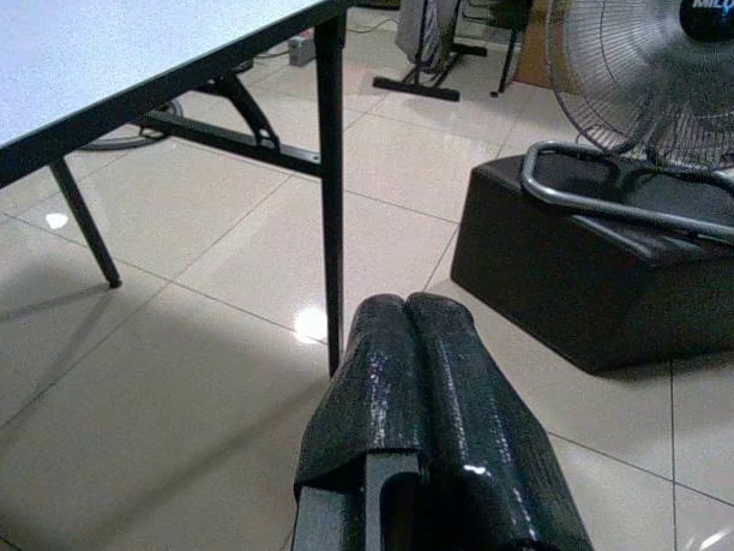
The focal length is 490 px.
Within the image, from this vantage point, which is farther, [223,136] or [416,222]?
[416,222]

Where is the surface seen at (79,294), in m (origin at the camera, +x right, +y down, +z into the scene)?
(-0.616, 0.041, 1.056)

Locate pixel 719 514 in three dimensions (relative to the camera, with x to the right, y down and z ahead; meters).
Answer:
(0.582, 0.395, 0.807)

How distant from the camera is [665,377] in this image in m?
0.987

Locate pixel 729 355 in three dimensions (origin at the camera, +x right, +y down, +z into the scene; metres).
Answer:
(0.775, 0.171, 1.037)

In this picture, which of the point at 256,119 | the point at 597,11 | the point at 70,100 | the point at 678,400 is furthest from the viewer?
the point at 678,400

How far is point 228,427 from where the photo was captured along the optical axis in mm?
866

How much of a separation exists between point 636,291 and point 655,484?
1.096 feet

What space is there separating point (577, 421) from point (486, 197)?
45.8 cm

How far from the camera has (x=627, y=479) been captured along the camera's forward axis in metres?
0.840

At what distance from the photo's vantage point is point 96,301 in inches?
41.16

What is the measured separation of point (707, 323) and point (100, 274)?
126.9 centimetres

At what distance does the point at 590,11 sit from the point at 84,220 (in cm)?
95.3

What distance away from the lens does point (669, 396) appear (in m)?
0.955

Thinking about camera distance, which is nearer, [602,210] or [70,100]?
[70,100]

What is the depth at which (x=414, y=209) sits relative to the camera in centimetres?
134.8

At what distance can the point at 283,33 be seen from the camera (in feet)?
1.183

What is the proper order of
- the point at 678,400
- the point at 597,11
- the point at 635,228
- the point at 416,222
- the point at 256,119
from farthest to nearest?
1. the point at 416,222
2. the point at 678,400
3. the point at 635,228
4. the point at 597,11
5. the point at 256,119

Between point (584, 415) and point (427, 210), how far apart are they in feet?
2.170

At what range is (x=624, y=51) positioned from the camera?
739mm

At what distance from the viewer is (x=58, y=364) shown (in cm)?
93.6

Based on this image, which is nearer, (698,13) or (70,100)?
(70,100)

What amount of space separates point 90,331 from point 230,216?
0.441 m
